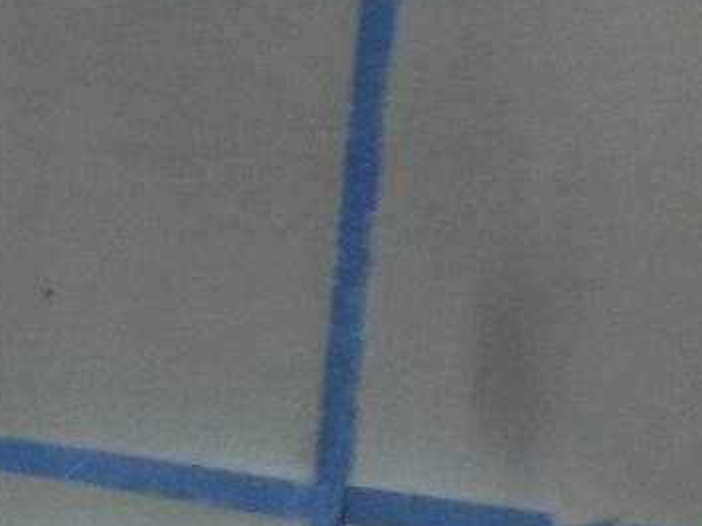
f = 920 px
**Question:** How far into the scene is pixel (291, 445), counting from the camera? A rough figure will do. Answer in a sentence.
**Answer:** From the viewpoint of this photo, pixel (291, 445) is 9 inches away.

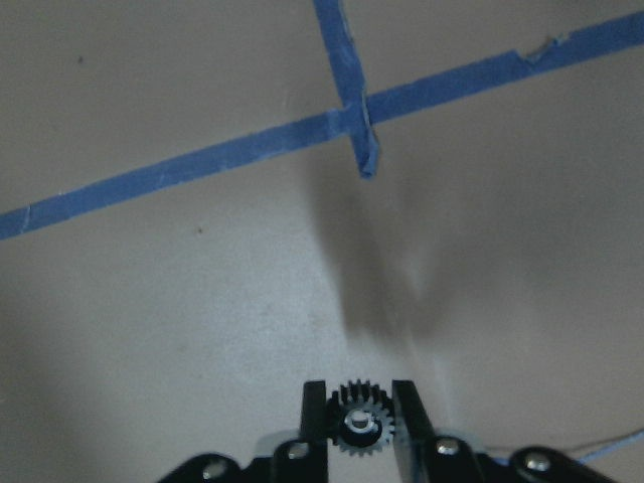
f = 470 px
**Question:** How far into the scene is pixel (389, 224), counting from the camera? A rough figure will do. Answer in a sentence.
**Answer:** From the viewpoint of this photo, pixel (389, 224) is 7 inches away.

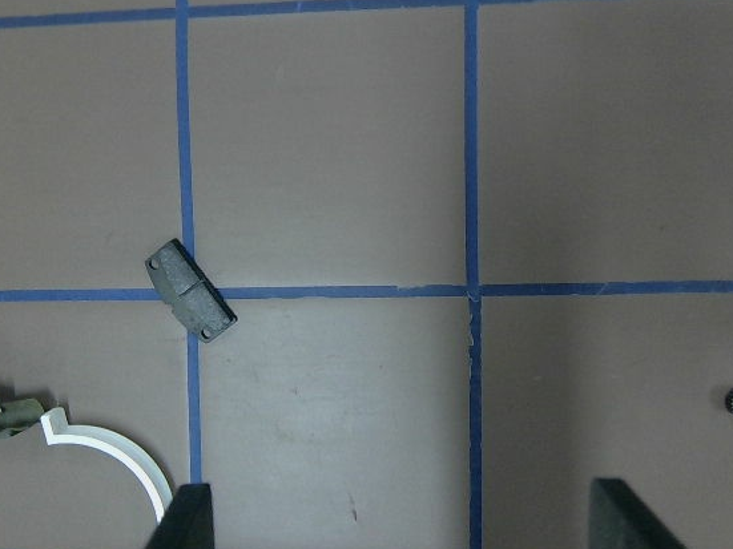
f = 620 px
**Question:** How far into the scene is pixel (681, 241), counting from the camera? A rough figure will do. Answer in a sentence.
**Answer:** From the viewpoint of this photo, pixel (681, 241) is 20 inches away.

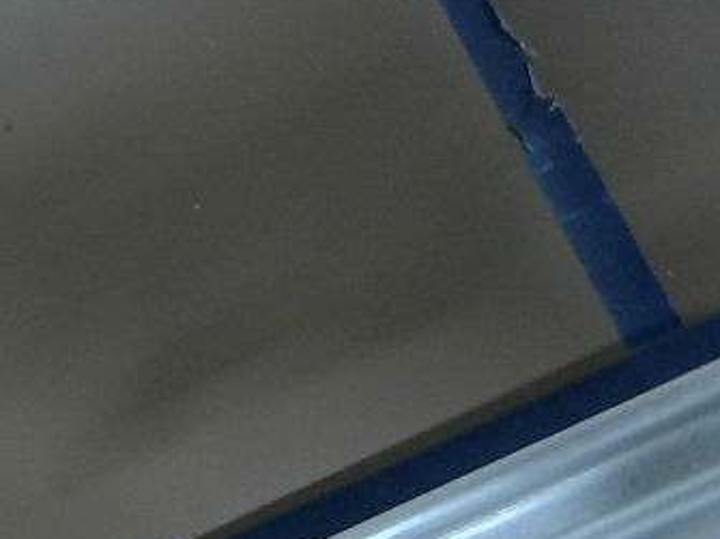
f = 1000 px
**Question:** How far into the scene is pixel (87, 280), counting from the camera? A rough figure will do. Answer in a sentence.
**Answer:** From the viewpoint of this photo, pixel (87, 280) is 8 inches away.

